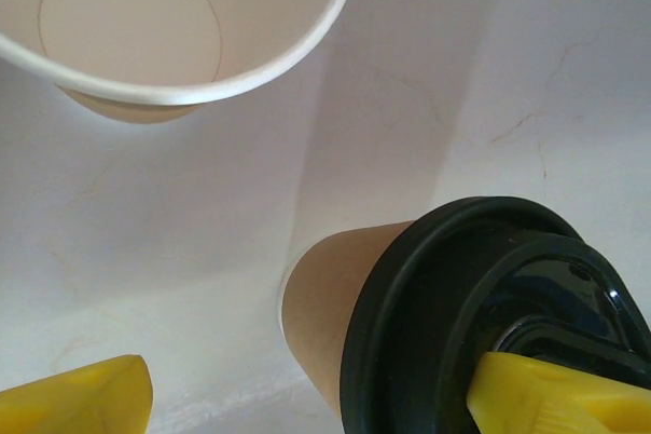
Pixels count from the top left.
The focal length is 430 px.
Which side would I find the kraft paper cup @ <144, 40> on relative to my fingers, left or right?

Left.

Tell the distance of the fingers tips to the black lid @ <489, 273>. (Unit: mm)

~44 millimeters.

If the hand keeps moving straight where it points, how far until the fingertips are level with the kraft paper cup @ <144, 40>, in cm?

~10.1 centimeters.

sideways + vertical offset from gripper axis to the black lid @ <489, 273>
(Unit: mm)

Right by 37 millimeters, up by 23 millimeters.

